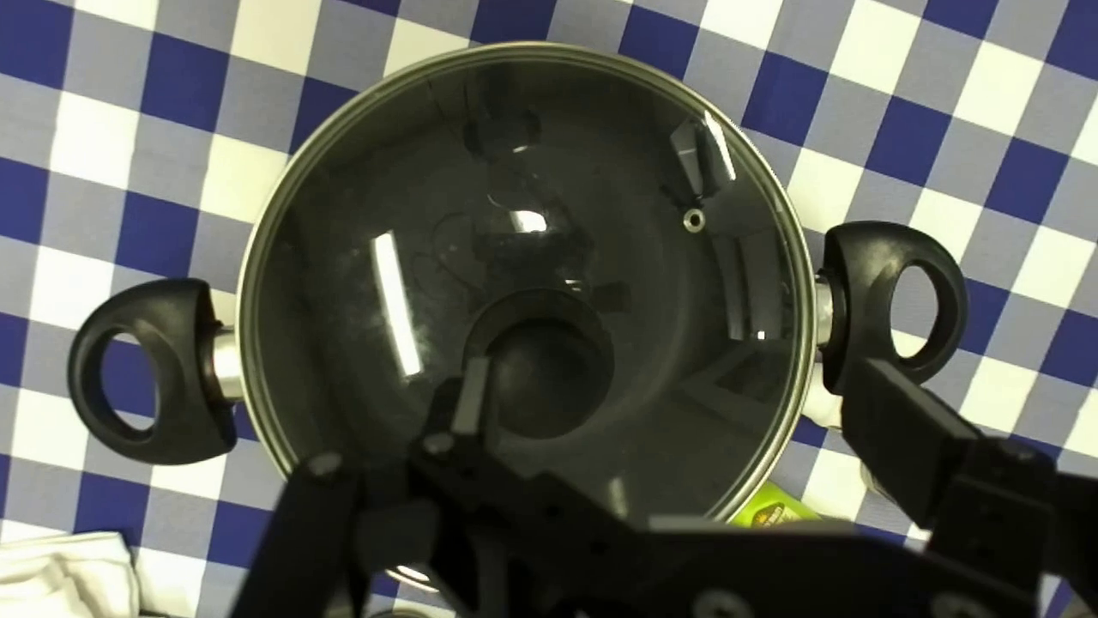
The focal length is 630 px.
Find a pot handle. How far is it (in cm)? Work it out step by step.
Location: (161, 312)
Endpoints: (135, 287), (159, 463)
Apparent size = √((159 − 135)² + (463 − 287)²) = 178 px
Actual size ≈ 7.8 cm
Depth = focal length × actual size / apparent size = 630 × 7.8 / 178 = 27.6 cm
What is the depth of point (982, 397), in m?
0.413
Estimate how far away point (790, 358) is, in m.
0.286
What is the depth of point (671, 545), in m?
0.086
